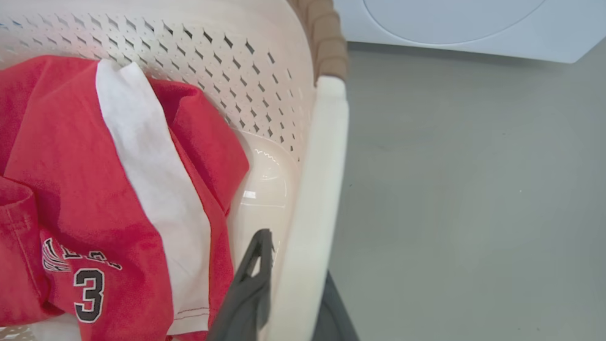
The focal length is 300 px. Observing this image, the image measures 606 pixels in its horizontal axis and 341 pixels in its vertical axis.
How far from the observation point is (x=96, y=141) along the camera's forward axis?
149 mm

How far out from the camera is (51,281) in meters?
0.155

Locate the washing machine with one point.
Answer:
(467, 7)

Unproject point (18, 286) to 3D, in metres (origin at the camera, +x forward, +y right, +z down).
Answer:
(0.149, -0.162, 0.066)

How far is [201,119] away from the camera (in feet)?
0.553

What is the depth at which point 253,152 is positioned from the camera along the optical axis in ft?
0.642

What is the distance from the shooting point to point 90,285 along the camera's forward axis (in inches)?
5.75

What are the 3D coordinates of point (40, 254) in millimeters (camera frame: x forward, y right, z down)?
(152, -148, 47)

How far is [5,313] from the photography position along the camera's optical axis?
0.151m

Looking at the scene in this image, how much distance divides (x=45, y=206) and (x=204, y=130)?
9.9 cm

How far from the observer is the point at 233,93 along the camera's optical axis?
0.165 m

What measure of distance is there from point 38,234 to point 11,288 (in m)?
0.036

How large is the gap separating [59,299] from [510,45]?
1.018 feet

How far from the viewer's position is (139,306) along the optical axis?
15.7 cm

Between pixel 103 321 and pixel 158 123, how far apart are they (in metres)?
0.112
